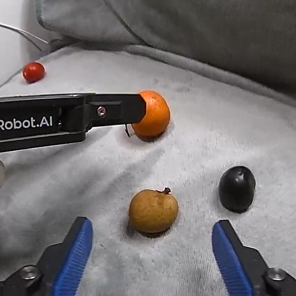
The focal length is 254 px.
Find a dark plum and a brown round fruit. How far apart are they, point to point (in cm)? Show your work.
Dark plum: pixel (237, 194), depth ≈ 14.3 cm
Brown round fruit: pixel (153, 210), depth ≈ 14.2 cm
Offset in the image plane ≈ 5.0 cm
Depth offset = 14.3 − 14.2 = 0.1 cm
Total distance = √(offset in the image plane² + depth offset²) = √(5.0² + 0.1²) = 5.0 cm
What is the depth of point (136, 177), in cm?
18.5
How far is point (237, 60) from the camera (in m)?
0.22
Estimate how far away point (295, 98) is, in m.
0.21
